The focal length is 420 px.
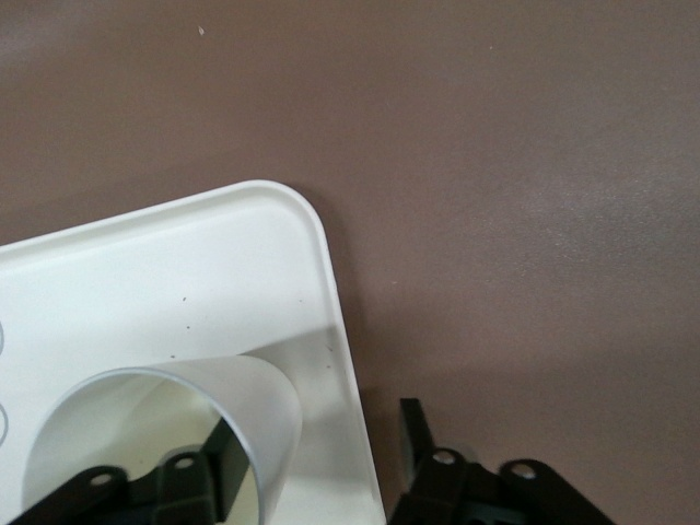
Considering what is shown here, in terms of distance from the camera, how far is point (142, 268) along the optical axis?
21.3 cm

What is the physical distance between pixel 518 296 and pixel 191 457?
146mm

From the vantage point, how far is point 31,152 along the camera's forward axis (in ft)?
0.750

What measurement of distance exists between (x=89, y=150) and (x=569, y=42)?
24.6 cm

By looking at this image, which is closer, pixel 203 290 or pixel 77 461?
pixel 77 461

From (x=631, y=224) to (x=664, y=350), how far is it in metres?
0.056

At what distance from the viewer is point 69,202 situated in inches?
8.82

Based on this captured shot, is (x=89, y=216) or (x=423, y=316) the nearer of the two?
(x=423, y=316)

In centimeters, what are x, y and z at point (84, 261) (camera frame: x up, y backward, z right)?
(0.1, -21.8, -13.9)

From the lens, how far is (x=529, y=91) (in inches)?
7.64

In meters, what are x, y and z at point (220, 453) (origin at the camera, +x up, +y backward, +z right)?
(-0.055, -0.123, -0.039)

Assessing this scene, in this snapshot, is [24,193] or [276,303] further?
[24,193]

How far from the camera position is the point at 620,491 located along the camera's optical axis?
181 mm

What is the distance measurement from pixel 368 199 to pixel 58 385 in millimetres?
187

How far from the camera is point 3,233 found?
0.229 metres

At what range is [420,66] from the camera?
20.2cm

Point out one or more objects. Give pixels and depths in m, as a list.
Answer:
- tray (196,273): 0.209 m

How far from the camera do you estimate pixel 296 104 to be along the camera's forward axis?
0.209m
